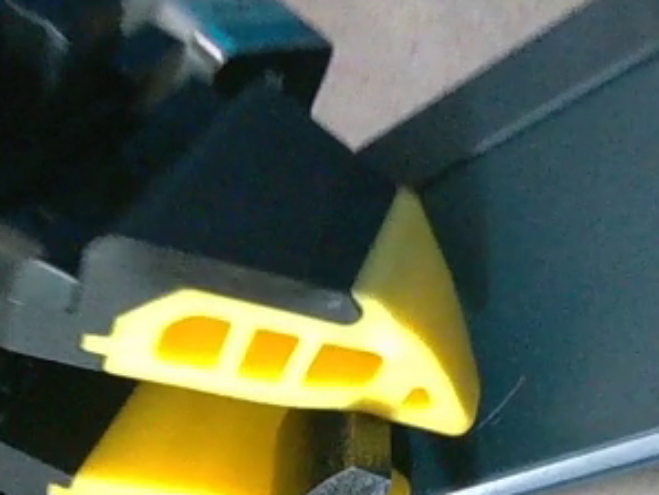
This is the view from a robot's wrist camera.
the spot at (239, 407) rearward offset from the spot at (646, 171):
0.9 inches
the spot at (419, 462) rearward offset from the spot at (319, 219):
1.0 inches
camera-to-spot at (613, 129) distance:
5.6 inches
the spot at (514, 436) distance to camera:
5.8 inches
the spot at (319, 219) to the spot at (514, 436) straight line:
2.0 inches
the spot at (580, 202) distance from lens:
5.7 inches
